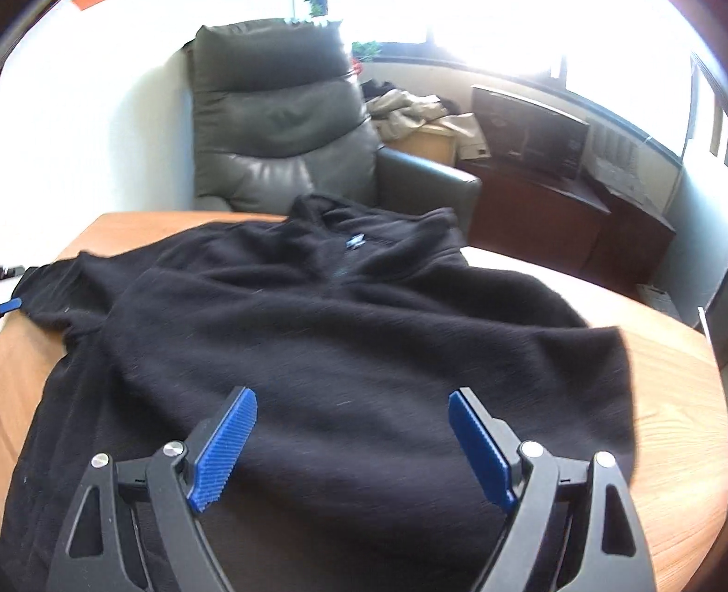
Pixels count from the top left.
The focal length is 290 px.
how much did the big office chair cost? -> can't tell from a photo
Please tell me the depth of the black fleece pullover at <344, 349> as seen from the camera. Measure in m. Return JSON. -> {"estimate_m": 0.204}
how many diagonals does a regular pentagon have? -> five diagonals
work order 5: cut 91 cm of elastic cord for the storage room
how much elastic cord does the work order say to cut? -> it says to cut 91 cm of elastic cord.
depth from camera for the dark wooden cabinet at <549, 204>
Measure in m. Return JSON. -> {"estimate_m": 0.907}
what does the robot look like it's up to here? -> it looks like it's handling or folding a piece of clothing laid out on a table.
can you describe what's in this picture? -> a dark fleece garment is spread on a light wooden table with two gripper fingers with blue pads in front of it, and behind it there's a leather armchair, a dark cabinet with a screen on it and bright windows.
